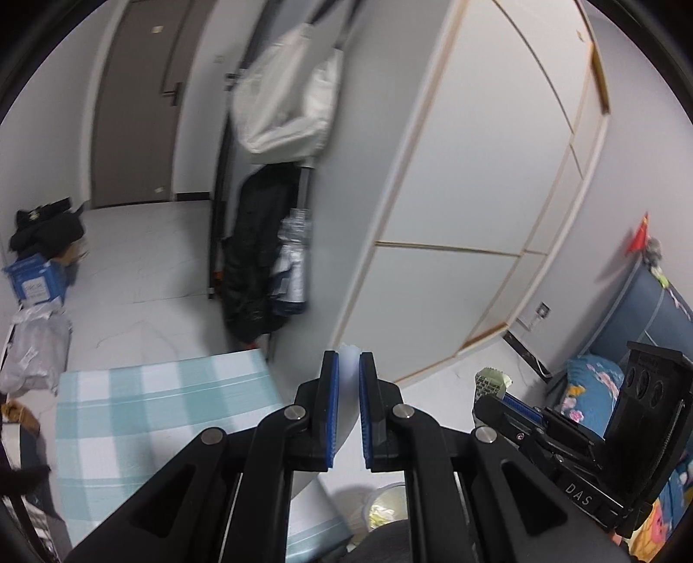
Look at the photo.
[request] What's nearer the camera in this picture, the spot at pixel column 400, row 316 or the spot at pixel column 274, row 432?
[reply] spot at pixel column 274, row 432
[request] what is distance of the spot at pixel column 364, row 90 to the camera
Measure in inches. Digits only.
[reply] 14.3
[request] how far apart the spot at pixel column 360, row 474 and the spot at pixel column 274, row 432
Measure in inches. Digits only.
[reply] 34.3
[request] Looking at this photo, what's the depth of the spot at pixel column 360, row 474? Measure in inches. Digits only.
[reply] 29.1
[request] Where along the depth axis is the spot at pixel column 221, row 371, counting from the camera? Measure in inches. Digits only.
[reply] 17.3
[request] What distance separates the spot at pixel column 519, row 286 from the camera? Measure in inches. Digits only.
[reply] 47.3
